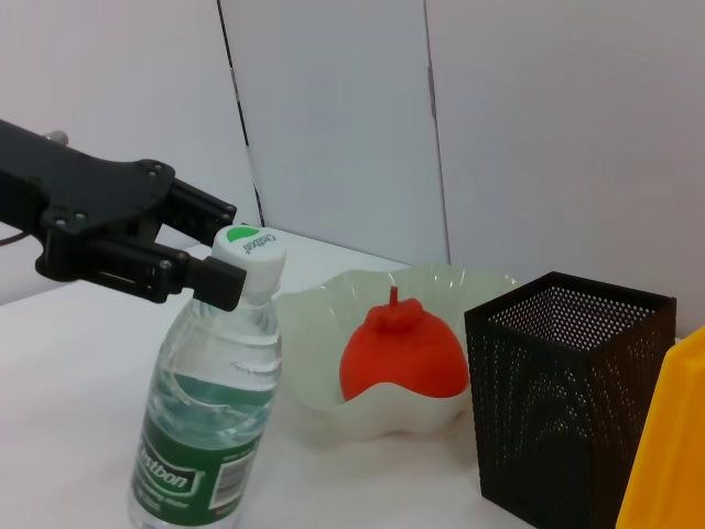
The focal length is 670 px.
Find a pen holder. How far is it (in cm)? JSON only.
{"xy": [566, 352], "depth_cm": 28.9}
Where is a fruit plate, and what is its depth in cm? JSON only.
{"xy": [320, 319], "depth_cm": 54.3}
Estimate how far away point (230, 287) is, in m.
0.288
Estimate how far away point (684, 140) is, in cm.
45.2
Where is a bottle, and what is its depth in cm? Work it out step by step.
Position in the image: (218, 363)
Edge pixels: (156, 366), (272, 397)
Size in the image = sqrt((272 - 156)^2 + (397 - 366)^2) = 120 px
True size: about 5.6 cm
Distance = focal length * true size / size in the image = 670 * 5.6 / 120 = 31.3 cm
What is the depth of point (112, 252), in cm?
27.7
